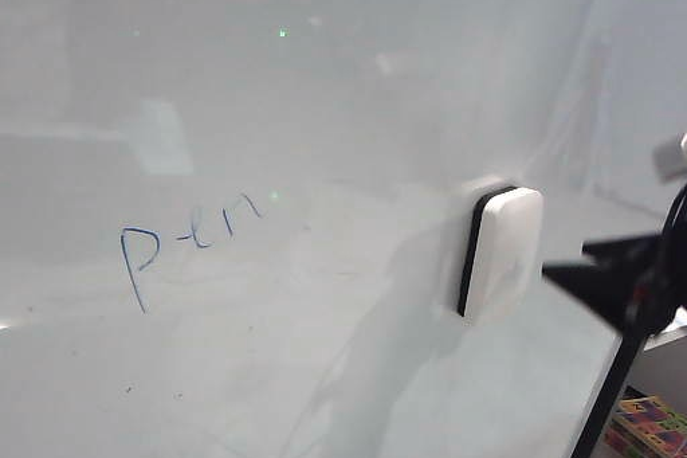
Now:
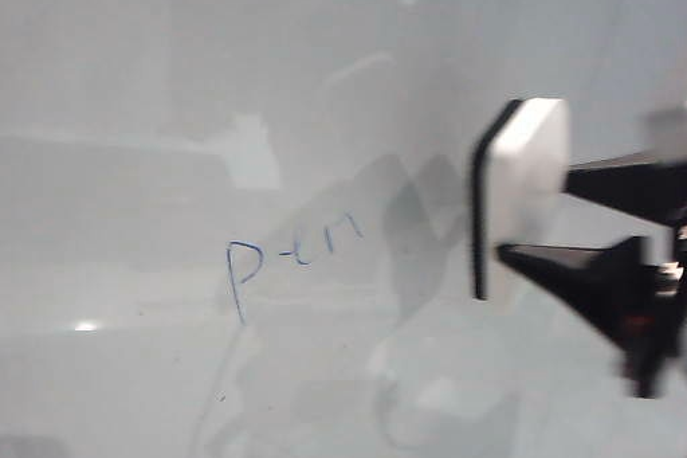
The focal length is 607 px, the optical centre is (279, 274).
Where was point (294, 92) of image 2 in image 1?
[177, 72]
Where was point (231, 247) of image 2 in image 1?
[125, 234]
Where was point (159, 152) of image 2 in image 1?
[37, 138]
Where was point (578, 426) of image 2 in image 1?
[482, 386]
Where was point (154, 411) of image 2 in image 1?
[59, 410]
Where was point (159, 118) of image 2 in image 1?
[34, 103]
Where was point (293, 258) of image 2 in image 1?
[191, 242]
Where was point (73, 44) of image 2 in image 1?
out of view
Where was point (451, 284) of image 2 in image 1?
[352, 260]
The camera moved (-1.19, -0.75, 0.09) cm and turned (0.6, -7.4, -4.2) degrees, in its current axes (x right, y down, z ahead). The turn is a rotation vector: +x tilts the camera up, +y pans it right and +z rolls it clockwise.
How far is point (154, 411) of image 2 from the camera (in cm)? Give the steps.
In image 1: (59, 410)
Lens distortion: small
With the camera's turn undone = (59, 410) rotated by (-0.6, 7.4, 4.2) degrees = (135, 398)
Parallax in x = 135 - 154 = -19 px
Pixels from centre = 135 - 279 = -144 px
Depth = (focal length * move right - pixels from centre * move ahead) / parallax = (607 * (-1.19) - (-144) * 0.09) / (-19) = (-722.33 - (-12.96)) / (-19) = -709.37 / (-19) = 37.3 cm
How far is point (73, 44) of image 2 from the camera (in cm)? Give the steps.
In image 1: out of view, so can't triangulate
Depth by eye ~ 27.2 cm
